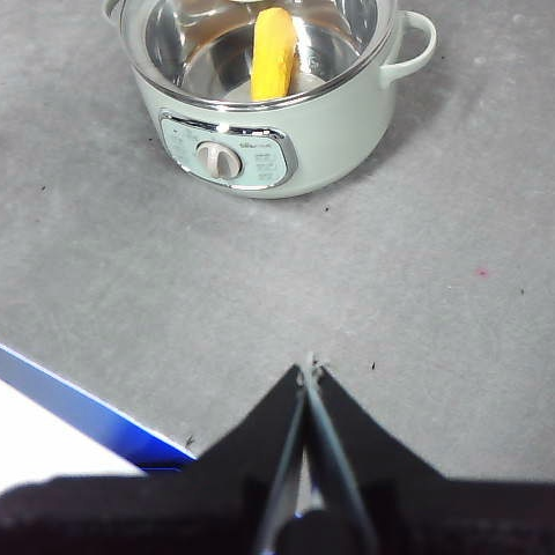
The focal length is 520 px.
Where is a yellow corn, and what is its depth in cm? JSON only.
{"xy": [275, 37], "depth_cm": 49.8}
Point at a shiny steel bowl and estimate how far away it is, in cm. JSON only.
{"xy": [189, 46], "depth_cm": 53.1}
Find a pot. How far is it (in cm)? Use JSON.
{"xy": [281, 147], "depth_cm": 42.9}
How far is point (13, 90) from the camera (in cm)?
60.6
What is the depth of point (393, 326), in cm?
45.2
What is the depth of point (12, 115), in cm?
58.9
